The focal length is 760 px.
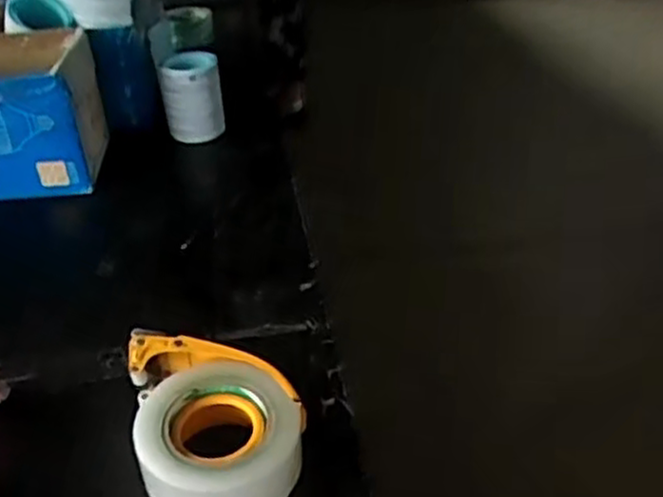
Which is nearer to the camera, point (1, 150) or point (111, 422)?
point (111, 422)

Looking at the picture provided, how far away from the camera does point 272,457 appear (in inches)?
21.80

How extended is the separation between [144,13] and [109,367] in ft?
2.466

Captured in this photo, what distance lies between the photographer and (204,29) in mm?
1539

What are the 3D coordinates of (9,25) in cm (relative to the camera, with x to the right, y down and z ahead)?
(-45.0, -31.1, 105.0)

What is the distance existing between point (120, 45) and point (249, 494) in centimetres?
73.4

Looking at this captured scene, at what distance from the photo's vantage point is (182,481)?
53.5 centimetres

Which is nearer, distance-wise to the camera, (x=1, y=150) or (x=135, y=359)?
(x=135, y=359)

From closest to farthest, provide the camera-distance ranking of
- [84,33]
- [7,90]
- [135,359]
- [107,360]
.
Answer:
[135,359]
[107,360]
[7,90]
[84,33]

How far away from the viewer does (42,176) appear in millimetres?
967

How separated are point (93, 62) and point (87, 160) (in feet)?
0.549

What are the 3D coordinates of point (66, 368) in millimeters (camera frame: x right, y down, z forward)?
(-255, 115, 715)

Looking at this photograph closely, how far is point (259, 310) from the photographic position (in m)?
0.789

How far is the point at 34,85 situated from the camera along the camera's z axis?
2.970 feet

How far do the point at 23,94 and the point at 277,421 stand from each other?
1.862 ft

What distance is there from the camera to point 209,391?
0.602 meters

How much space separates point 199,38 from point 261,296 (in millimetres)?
871

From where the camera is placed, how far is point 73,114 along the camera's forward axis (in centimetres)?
94.3

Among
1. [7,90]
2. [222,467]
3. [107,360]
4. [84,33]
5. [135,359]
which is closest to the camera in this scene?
[222,467]

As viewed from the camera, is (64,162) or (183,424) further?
(64,162)

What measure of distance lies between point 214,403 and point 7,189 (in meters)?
0.538

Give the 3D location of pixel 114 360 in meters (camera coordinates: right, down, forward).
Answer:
(-0.204, 0.105, 0.701)

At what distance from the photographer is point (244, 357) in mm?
622
